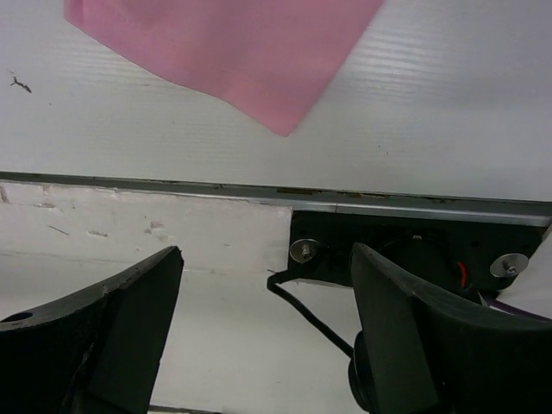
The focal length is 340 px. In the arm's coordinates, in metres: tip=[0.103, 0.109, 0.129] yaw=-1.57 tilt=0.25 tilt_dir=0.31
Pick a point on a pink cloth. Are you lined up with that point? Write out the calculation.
Pink cloth: pixel (265, 56)
Going straight down, the gripper lands at: (282, 144)
Offset right in the image ≈ -0.009 m
Offset up in the image ≈ 0.059 m
Image right, in the arm's axes = (cos(yaw), sin(yaw)) = (cos(-1.57), sin(-1.57)) = (0.001, -1.000)
Image up, in the arm's axes = (-sin(yaw), cos(yaw)) = (1.000, 0.001)
Move = offset right · image right + offset up · image up = -0.009 · (0.001, -1.000) + 0.059 · (1.000, 0.001) = (0.059, 0.009) m
Target = tip + move = (0.103, 0.109) + (0.059, 0.009) = (0.162, 0.118) m
Distance to move = √(0.059² + 0.009²) = 0.060 m
Lined up (within 0.02 m)? 0.060 ≥ 0.02, so no
